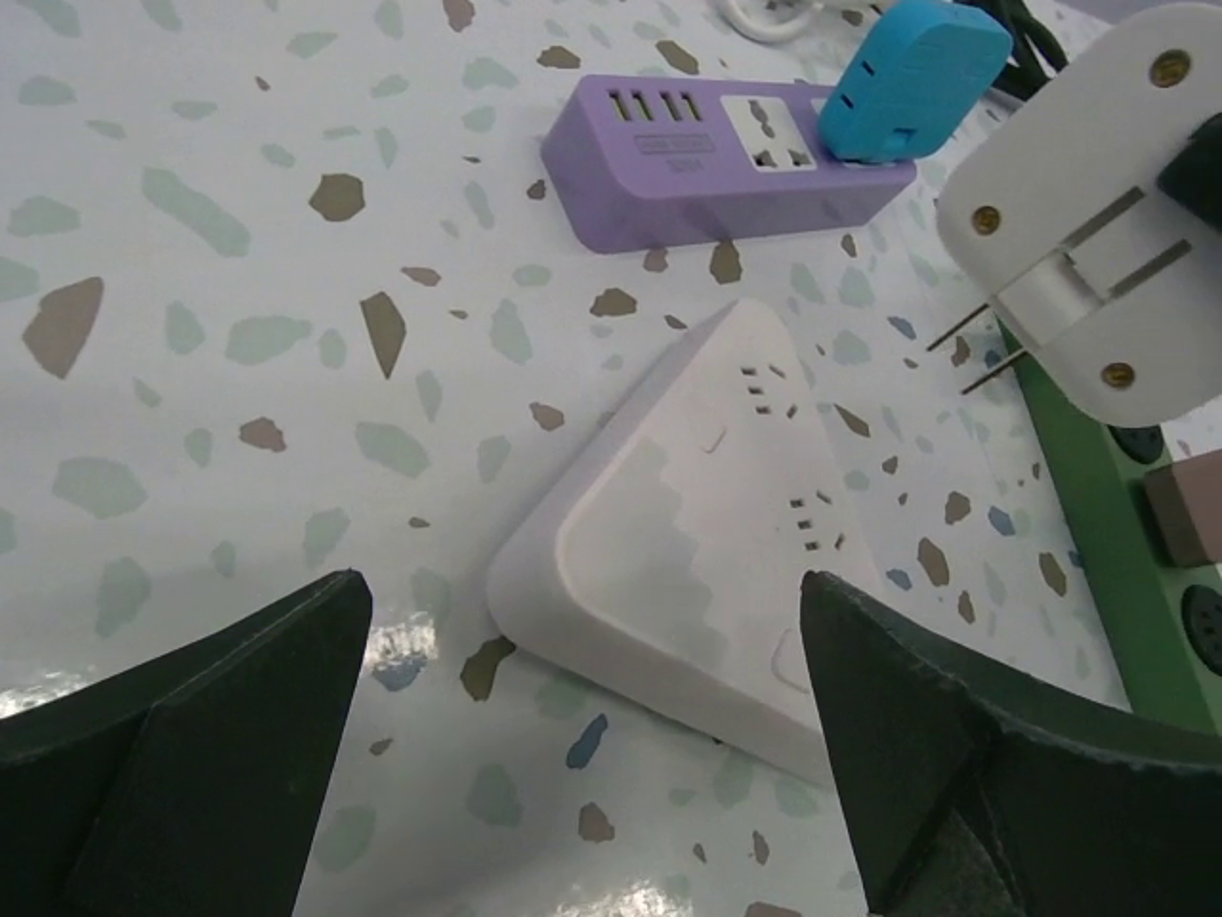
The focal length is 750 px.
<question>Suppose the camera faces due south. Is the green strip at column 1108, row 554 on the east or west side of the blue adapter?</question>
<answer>west</answer>
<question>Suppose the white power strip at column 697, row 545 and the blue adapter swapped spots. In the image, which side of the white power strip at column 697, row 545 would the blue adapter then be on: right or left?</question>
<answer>left</answer>
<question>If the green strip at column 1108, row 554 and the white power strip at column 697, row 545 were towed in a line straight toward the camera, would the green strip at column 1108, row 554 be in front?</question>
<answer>no</answer>
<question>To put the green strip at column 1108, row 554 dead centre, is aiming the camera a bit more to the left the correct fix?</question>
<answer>no</answer>
